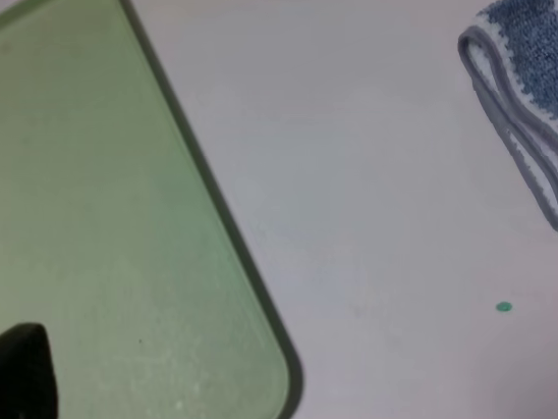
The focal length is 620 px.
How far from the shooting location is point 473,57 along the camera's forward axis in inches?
15.36

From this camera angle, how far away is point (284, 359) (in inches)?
15.03

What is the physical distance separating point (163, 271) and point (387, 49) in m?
0.21

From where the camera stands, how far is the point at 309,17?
44.3 centimetres

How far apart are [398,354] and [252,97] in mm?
200

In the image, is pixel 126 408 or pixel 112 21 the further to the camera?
pixel 112 21

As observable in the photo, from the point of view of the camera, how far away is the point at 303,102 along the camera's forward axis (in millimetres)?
428

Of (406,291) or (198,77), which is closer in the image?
(406,291)

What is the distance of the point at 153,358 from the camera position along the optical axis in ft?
1.33

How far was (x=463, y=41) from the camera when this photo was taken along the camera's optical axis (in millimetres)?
389

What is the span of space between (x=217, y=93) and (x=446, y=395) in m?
0.25

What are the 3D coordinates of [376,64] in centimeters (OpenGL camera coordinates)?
(6.6, 9.9, -42.3)

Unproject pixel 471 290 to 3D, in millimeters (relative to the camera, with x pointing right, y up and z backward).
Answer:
(115, -48, -373)

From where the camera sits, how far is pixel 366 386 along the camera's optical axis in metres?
0.37

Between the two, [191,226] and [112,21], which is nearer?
[191,226]

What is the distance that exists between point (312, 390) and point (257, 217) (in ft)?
0.38

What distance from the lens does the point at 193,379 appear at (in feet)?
1.30
